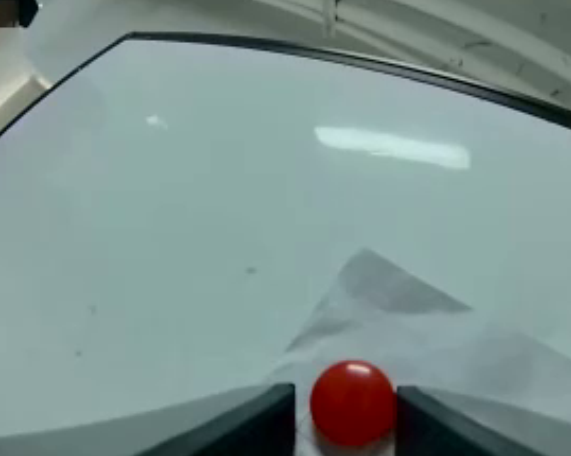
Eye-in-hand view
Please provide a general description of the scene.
A broad, pale, glossy surface with a dark edge fills most of the view, and a bright elongated reflection is visible on it. At the bottom, a round red object sits between two dark gripper fingers, with a thin, greyish-white, pointed sheet just beyond it. Pale structures are visible past the dark edge at the top.

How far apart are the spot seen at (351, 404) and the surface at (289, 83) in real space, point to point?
It comes to 22 centimeters.

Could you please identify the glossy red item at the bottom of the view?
It is a smooth, round object that resembles a ball.

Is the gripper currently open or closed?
Partly open.

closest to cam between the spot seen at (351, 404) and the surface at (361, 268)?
It looks like the spot seen at (351, 404) is nearer.

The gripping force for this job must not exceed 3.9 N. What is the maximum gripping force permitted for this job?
The maximum permitted gripping force is 3.9 N.

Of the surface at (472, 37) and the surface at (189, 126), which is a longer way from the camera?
It would be the surface at (472, 37).

